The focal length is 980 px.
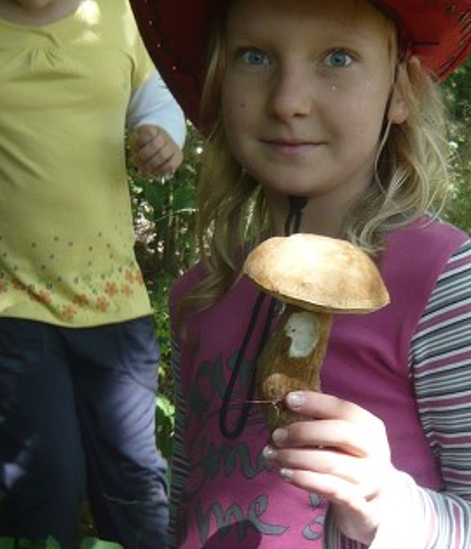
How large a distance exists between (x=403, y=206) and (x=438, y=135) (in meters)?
0.19

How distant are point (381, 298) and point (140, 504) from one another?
1.75 metres

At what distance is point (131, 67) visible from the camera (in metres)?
2.66

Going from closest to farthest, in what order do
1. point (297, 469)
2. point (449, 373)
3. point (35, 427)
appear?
point (297, 469)
point (449, 373)
point (35, 427)

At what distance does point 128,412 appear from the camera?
102 inches

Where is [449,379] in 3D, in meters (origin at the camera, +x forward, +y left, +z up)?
(1.18, -0.26, -0.13)

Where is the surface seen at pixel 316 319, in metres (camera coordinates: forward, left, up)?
(1.08, -0.09, -0.05)

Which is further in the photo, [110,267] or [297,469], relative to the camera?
[110,267]

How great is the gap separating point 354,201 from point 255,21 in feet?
0.92

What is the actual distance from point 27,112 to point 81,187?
230 mm

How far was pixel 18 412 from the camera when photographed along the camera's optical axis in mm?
2461

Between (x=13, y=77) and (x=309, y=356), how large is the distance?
166 centimetres

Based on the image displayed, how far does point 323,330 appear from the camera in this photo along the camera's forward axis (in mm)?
1081

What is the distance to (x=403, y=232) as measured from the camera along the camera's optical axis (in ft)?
4.14

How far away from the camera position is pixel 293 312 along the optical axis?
108cm

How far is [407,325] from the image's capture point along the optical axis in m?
1.20

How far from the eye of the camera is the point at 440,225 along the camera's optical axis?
1273mm

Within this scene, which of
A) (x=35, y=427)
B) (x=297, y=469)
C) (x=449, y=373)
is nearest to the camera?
(x=297, y=469)

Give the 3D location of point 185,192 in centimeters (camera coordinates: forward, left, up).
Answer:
(380, 19, 32)

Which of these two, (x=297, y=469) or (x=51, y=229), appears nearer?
(x=297, y=469)

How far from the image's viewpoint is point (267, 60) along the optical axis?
129 centimetres

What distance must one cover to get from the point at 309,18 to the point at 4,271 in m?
1.45
